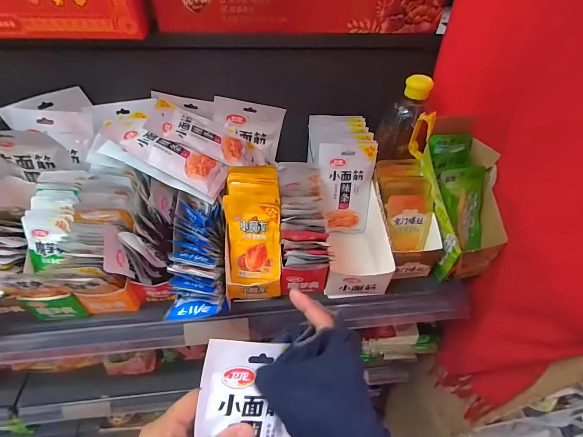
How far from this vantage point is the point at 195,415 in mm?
259

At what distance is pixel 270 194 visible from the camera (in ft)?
1.602

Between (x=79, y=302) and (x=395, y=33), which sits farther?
(x=395, y=33)

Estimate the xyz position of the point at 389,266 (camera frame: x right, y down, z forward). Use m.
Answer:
(0.157, 0.077, 0.505)

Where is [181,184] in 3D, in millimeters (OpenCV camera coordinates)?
(-170, -52, 484)

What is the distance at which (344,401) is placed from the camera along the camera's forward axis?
266 mm

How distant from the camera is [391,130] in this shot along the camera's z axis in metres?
0.566

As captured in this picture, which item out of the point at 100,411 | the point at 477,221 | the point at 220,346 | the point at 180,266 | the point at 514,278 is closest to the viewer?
the point at 220,346

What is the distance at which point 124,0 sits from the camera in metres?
0.419

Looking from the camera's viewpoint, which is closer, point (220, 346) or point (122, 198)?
point (220, 346)

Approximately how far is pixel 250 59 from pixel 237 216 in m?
0.326

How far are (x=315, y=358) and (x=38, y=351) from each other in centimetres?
44.7

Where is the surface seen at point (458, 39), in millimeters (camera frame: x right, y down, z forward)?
(335, -359, 629)

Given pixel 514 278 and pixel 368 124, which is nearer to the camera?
pixel 514 278

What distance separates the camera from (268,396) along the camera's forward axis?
27.9cm

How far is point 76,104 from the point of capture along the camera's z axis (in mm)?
545

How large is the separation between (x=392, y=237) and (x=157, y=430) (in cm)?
43.1

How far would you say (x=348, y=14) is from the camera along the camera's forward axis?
19.49 inches

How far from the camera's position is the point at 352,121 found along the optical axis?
1.963 feet

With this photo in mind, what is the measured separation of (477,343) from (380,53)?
0.569 metres

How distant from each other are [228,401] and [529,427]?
1.405 metres

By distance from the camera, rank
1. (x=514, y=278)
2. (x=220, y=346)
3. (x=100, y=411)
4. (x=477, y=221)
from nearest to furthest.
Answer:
1. (x=220, y=346)
2. (x=514, y=278)
3. (x=477, y=221)
4. (x=100, y=411)

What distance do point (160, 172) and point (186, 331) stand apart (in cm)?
25.1
